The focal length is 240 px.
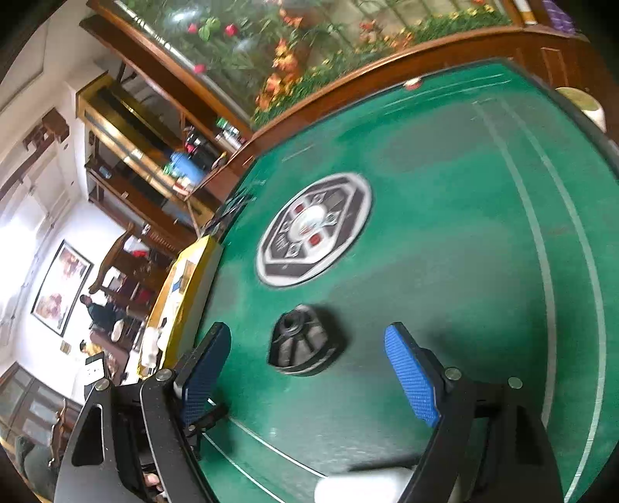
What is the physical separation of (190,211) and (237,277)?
7.015ft

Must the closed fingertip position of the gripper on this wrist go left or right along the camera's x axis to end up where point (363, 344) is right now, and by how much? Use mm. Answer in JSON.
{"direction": "right", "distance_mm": 41}

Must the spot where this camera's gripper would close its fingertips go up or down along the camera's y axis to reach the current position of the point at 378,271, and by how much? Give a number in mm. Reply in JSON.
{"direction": "up", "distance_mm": 27}

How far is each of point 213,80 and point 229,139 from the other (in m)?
0.464

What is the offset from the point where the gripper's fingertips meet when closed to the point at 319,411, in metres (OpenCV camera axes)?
(0.008, 0.081, 0.029)

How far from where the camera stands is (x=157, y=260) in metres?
3.933

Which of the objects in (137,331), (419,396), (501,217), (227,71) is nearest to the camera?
(419,396)

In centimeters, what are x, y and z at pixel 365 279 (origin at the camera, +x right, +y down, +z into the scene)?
(5.0, 1.7, 20.7)

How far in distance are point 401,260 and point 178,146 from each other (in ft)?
7.973

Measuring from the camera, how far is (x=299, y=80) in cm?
104.8

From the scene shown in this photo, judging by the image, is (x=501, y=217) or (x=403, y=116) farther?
(x=403, y=116)

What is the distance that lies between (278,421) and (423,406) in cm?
15.4

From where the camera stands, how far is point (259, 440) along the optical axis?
0.170m

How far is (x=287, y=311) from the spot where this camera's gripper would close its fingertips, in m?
0.123

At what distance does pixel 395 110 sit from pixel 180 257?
56.5cm

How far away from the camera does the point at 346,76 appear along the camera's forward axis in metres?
0.920

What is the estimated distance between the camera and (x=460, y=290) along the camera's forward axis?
144 millimetres

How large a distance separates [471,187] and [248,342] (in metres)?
0.288

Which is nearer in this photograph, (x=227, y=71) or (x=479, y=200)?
(x=479, y=200)

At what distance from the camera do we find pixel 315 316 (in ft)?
0.613

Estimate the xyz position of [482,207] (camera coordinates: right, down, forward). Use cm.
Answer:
(15.0, -4.5, 16.1)

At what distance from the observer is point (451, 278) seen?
0.505 ft

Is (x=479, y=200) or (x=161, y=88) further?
(x=161, y=88)

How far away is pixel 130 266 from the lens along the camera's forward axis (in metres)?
0.860

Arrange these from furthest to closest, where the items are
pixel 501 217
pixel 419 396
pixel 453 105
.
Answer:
1. pixel 453 105
2. pixel 501 217
3. pixel 419 396

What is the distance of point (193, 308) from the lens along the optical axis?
35.8 centimetres

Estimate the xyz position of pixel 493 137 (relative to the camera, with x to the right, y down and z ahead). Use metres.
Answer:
(0.212, -0.141, 0.184)
